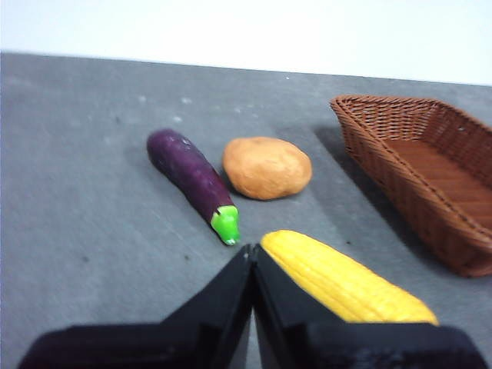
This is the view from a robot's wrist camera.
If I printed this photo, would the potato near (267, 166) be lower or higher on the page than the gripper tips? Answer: higher
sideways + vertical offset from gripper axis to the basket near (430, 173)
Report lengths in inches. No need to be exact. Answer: right by 9 inches, down by 3 inches
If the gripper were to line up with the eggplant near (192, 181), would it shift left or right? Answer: left
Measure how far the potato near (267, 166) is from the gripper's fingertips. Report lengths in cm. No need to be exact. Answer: 20 centimetres
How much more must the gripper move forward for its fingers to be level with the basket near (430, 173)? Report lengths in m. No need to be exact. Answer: 0.31 metres
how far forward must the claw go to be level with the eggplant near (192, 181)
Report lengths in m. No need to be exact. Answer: 0.18 metres
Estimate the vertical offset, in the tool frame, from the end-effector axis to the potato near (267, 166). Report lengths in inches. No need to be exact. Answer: down by 1 inch
